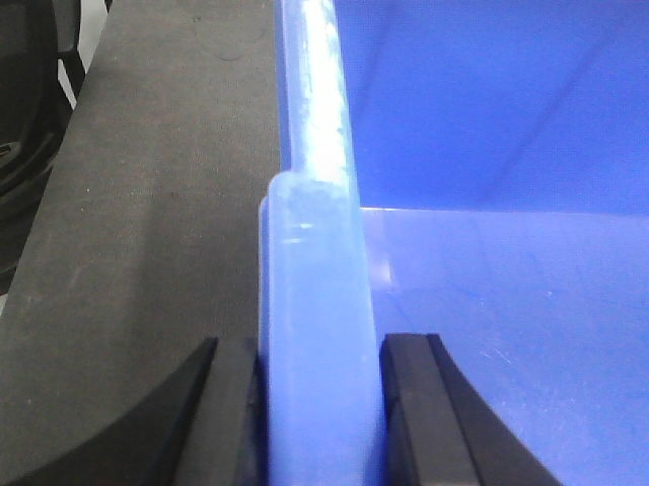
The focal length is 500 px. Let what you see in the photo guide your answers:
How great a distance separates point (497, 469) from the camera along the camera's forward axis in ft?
0.224

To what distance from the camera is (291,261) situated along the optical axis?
9.9 cm

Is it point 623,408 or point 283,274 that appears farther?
point 623,408

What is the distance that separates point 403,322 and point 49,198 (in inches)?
16.20

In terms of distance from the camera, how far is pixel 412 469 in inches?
2.75

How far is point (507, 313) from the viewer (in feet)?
1.023

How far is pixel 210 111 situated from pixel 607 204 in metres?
0.462

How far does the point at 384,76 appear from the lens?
24.3 cm

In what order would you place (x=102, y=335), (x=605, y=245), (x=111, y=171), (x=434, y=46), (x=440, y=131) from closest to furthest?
(x=434, y=46), (x=440, y=131), (x=605, y=245), (x=102, y=335), (x=111, y=171)

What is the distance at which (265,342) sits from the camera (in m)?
0.093

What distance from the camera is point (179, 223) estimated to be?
1.708 feet

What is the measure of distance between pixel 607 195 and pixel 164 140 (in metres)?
0.463

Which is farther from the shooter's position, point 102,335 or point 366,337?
point 102,335

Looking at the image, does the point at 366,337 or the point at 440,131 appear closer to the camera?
the point at 366,337

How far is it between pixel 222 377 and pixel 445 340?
23.1 centimetres

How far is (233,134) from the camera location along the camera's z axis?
0.613 meters

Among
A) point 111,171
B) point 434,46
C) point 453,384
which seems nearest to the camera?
point 453,384

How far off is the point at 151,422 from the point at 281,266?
0.036 metres

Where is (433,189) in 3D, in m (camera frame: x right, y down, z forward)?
(0.078, -0.021, 0.324)

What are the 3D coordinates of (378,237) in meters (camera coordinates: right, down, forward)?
(0.045, 0.010, 0.338)

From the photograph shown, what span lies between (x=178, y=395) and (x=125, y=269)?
42.8 cm

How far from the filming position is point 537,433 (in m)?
0.276

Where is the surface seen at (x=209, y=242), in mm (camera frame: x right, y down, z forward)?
(-104, 21, 504)
